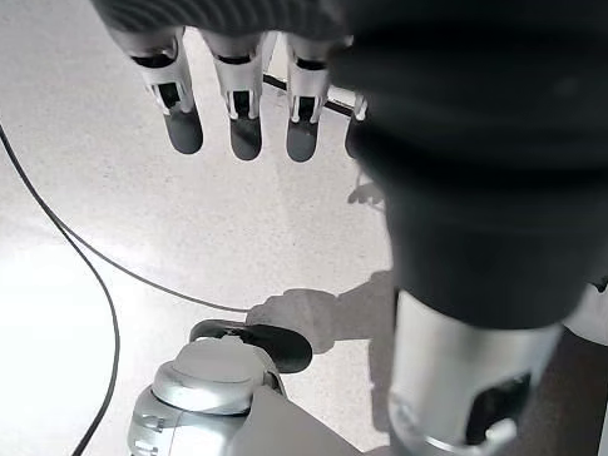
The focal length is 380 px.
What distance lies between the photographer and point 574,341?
72.8 centimetres

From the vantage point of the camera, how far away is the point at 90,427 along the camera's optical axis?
1.780 ft

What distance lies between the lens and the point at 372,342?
649 mm

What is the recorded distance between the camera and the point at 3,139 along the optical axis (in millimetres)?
600

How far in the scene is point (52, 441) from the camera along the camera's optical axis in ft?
1.762

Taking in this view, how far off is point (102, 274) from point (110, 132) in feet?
0.777

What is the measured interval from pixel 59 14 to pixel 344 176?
21.80 inches

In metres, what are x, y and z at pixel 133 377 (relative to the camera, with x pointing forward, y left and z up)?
(0.567, 0.268, -0.235)

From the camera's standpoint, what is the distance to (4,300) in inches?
21.97

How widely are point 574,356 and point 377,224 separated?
423mm

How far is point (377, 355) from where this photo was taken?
64.8cm

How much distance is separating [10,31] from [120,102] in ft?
0.708

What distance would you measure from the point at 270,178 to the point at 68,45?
402 mm

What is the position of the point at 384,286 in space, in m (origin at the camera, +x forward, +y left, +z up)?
(0.669, -0.135, -0.100)

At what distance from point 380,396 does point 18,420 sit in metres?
0.572

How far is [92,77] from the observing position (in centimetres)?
63.7

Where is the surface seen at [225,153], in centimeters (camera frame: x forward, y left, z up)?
(65.6, 13.7, 12.7)

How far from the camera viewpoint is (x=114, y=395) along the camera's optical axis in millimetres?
560
